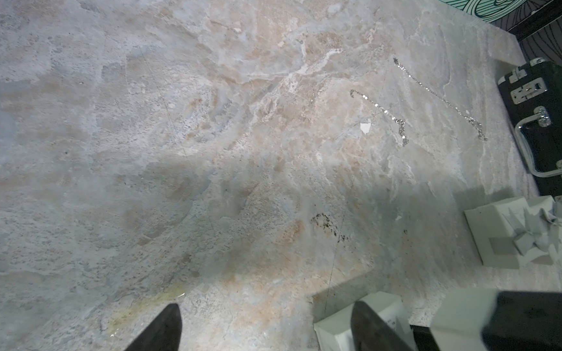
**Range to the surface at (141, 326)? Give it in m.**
0.142 m

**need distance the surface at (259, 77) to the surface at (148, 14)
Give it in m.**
0.122 m

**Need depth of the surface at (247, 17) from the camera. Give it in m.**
0.264 m

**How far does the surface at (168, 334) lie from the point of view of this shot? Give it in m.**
0.075 m

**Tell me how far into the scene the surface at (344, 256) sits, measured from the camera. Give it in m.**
0.223 m

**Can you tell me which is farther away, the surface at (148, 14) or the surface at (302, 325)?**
the surface at (148, 14)

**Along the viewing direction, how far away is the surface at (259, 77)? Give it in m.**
0.246 m

